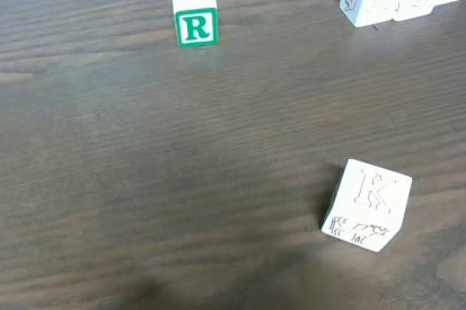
Quick one: depth of the plain white block? A rough figure will do.
~7 inches
Would you say the plain white block is wider than 2 inches?
no
